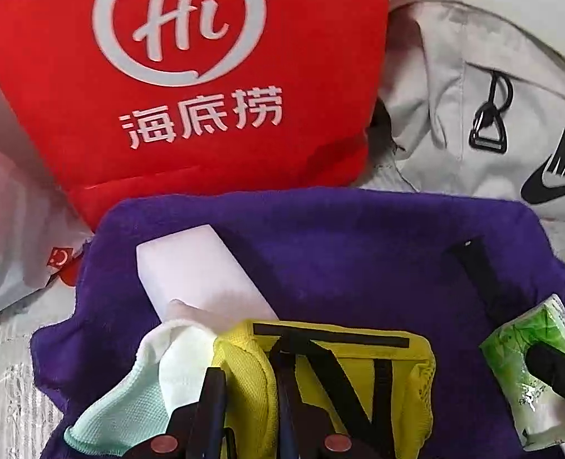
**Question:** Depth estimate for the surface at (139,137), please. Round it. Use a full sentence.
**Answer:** In camera coordinates, the surface at (139,137) has a depth of 19 cm.

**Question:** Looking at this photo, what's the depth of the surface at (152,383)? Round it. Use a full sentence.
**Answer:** The camera sees the surface at (152,383) at a depth of 12 cm.

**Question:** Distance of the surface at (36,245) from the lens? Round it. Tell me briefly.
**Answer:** The scene depth at the surface at (36,245) is 21 cm.

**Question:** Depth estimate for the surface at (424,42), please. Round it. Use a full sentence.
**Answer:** From the lens, the surface at (424,42) is about 21 cm away.

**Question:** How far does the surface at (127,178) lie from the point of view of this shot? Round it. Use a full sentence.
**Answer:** The camera is separated from the surface at (127,178) by 22 cm.

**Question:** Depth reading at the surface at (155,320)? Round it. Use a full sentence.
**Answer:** The z-distance from the camera to the surface at (155,320) is 20 cm.

